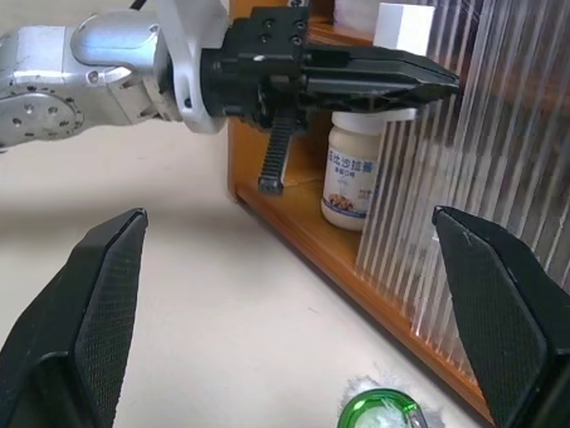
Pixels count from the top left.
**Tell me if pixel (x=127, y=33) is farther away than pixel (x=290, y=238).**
nope

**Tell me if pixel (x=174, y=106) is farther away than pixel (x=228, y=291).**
nope

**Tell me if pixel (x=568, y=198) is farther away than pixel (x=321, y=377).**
nope

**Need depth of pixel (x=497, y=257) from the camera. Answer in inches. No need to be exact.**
3 inches.

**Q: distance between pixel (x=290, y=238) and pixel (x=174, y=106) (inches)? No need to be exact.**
7 inches or so.

